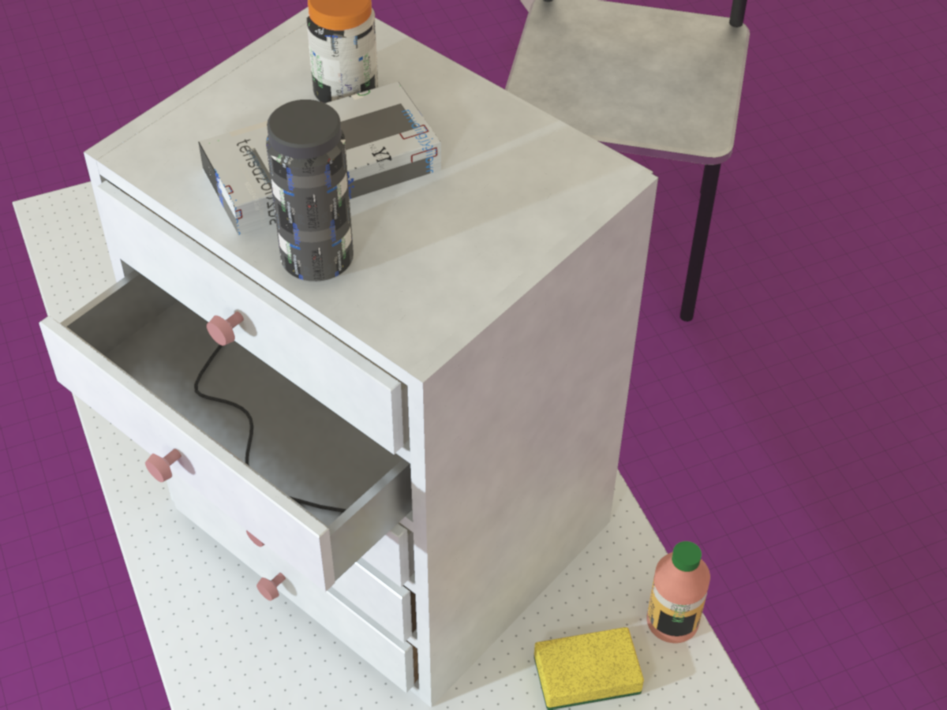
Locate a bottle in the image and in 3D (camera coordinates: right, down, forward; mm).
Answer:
(678, 594), at (217, 253, 1576)

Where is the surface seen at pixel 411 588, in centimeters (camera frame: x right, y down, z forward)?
(-6.0, 22.6, 144.1)

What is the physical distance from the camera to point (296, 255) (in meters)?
1.223

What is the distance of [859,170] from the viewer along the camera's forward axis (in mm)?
3366

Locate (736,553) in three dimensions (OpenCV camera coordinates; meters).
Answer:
(0.476, 0.359, 2.698)

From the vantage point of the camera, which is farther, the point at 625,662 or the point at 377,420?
the point at 625,662

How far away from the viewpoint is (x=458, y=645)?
1.564 metres

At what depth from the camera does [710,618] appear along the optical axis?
261.0 centimetres

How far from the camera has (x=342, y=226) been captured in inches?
47.75

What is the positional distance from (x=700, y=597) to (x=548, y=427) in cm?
29.3

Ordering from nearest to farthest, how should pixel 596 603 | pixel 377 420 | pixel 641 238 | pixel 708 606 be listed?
pixel 377 420 → pixel 641 238 → pixel 596 603 → pixel 708 606

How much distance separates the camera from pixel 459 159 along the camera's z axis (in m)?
1.350

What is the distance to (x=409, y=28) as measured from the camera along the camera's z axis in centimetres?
368.5

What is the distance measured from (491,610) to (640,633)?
18.4cm

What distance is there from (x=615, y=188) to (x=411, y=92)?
0.742 feet

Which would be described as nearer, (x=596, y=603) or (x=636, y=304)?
(x=636, y=304)

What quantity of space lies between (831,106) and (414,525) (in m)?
2.453

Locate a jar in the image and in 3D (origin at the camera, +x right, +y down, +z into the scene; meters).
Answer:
(310,189), at (-0.127, -0.129, 1.163)

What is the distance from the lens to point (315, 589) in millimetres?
1587
